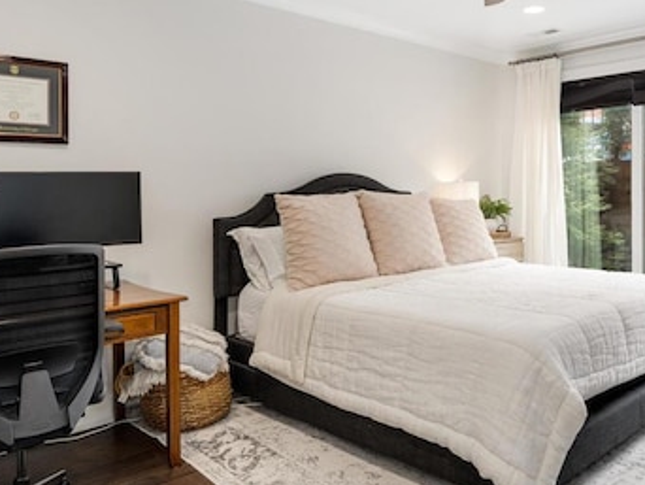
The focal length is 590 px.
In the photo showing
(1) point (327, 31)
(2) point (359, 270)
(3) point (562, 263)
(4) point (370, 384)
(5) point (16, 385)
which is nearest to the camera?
(5) point (16, 385)

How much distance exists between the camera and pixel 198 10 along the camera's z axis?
3.57m

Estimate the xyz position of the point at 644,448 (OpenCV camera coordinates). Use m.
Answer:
(1.54, 0.97, 2.75)

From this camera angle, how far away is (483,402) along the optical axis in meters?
2.19

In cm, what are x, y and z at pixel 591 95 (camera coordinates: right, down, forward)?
(236, -128, 478)

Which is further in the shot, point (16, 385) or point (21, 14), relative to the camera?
point (21, 14)

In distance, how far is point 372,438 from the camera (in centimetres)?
270

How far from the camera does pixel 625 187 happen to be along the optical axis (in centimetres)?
474

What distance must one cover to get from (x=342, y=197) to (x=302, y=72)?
39.0 inches

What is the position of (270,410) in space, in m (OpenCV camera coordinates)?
(-0.26, 0.92, 3.45)

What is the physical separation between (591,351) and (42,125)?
280cm

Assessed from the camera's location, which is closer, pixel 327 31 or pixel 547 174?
pixel 327 31

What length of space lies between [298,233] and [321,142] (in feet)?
3.29

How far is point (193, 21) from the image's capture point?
11.7ft

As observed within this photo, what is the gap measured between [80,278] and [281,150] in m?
2.00

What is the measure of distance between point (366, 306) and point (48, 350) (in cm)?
131

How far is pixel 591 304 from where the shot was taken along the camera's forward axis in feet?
8.55

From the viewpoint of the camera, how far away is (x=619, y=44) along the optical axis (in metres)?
4.47

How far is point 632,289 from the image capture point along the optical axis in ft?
9.46

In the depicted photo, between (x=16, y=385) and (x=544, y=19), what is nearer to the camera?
(x=16, y=385)

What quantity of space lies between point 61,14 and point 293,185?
1699 mm

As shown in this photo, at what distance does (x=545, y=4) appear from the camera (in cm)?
385

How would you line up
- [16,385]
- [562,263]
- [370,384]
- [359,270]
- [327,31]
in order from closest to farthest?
[16,385] → [370,384] → [359,270] → [327,31] → [562,263]
